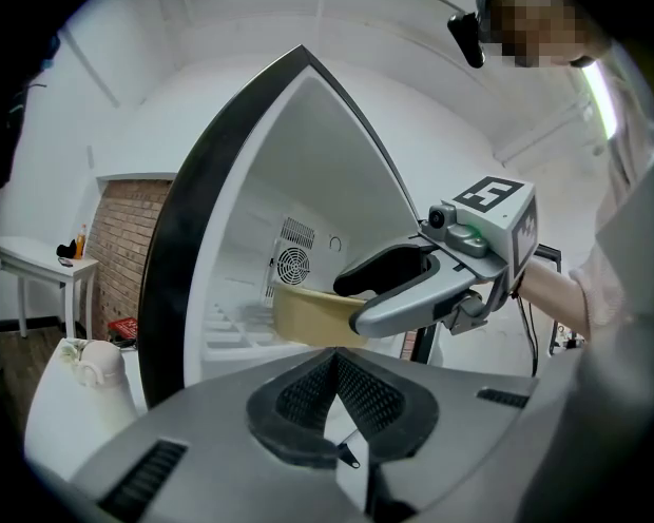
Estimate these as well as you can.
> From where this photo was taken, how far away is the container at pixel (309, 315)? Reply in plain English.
The picture puts the container at pixel (309, 315) at a depth of 5 in.
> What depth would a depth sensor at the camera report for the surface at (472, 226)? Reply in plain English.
The surface at (472, 226) has a depth from the camera of 4 in.
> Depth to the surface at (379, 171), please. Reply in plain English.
Looking through the camera, the surface at (379, 171) is about 8 in away.
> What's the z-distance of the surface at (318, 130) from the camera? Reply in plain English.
In this image, the depth of the surface at (318, 130) is roughly 6 in.
